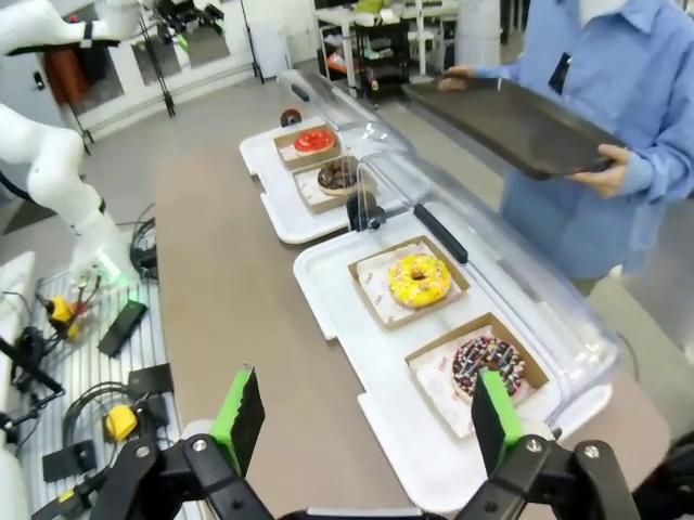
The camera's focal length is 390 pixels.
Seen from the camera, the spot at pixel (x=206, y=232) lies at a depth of 770 millimeters.
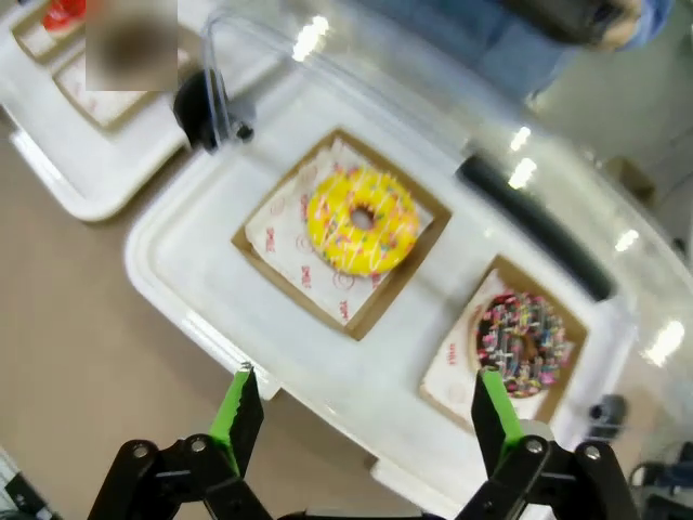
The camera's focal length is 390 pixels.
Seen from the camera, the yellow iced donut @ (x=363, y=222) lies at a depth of 327 millimeters.
